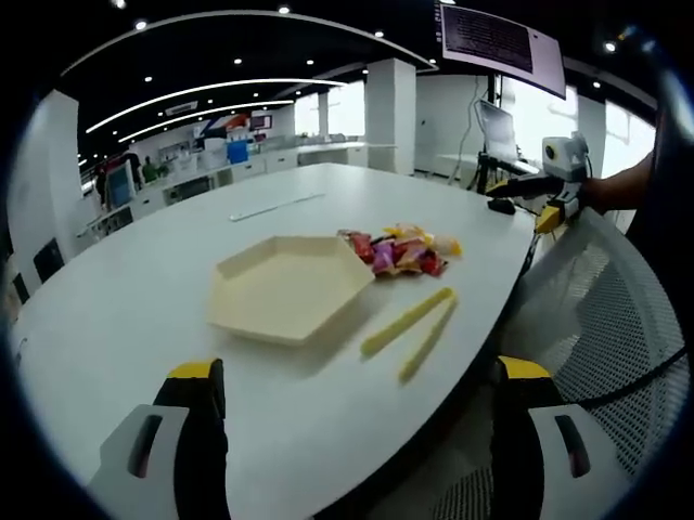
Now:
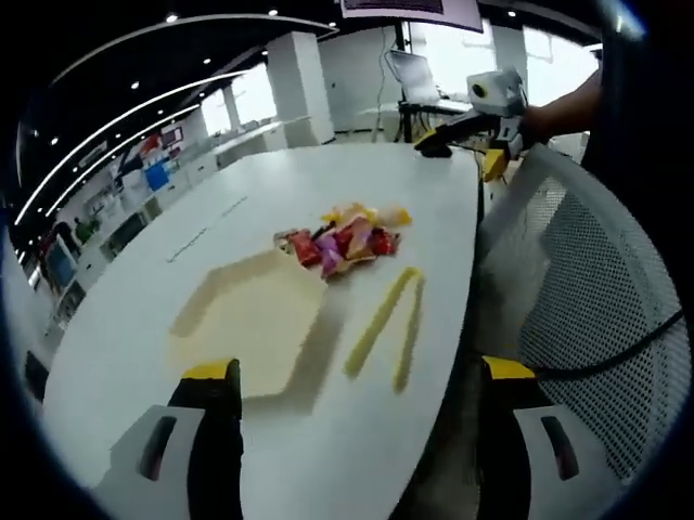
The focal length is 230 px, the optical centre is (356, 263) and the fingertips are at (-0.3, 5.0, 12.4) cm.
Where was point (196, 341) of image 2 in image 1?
[238, 288]
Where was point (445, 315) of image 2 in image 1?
[465, 336]
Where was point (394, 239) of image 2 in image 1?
[442, 265]
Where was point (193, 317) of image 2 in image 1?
[245, 265]
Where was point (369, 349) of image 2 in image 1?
[390, 341]
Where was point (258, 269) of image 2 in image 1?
[317, 249]
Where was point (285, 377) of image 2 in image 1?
[308, 332]
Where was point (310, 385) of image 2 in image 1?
[324, 352]
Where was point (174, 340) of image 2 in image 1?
[218, 279]
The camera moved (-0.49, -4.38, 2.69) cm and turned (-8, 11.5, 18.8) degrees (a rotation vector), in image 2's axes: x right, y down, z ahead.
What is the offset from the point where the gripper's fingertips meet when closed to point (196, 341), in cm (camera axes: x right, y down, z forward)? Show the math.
In image 1: (238, 288)
Lens distortion: too large to triangulate
Estimated depth ~ 23.2 cm
Right of the camera ~ -20.7 cm
Down from the camera ~ 10.1 cm
From the fingertips = (right, down, depth) - fingertips = (-20.7, 10.1, 23.2) - (-0.3, 5.0, 12.4) = (-20.4, 5.1, 10.8) cm
Between the fingers? no
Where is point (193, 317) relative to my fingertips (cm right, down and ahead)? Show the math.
In image 1: (245, 265)
Lens distortion: too large to triangulate
Estimated depth ~ 24.9 cm
Right of the camera ~ -22.2 cm
Down from the camera ~ 7.4 cm
From the fingertips = (right, down, depth) - fingertips = (-22.2, 7.4, 24.9) - (-0.3, 5.0, 12.4) = (-21.9, 2.4, 12.5) cm
Between the fingers? no
